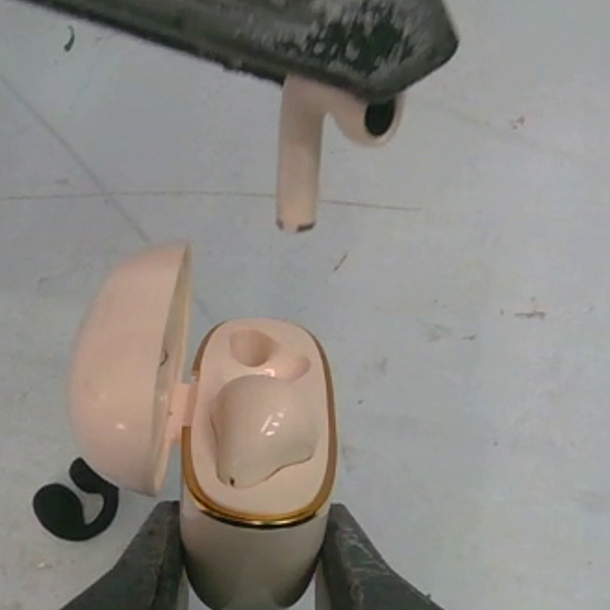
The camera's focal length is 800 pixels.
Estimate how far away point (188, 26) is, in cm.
9.0
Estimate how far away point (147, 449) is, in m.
0.10
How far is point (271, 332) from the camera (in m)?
0.13
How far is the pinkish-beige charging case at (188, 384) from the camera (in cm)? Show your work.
Real span: about 4.8 cm
Edges: (105, 284), (319, 542)
Span in pixels = sqrt((319 - 105)^2 + (542 - 284)^2) = 335 px
Distance from the camera = focal length * real span / span in pixels = 800 * 4.8 / 335 = 11.5 cm
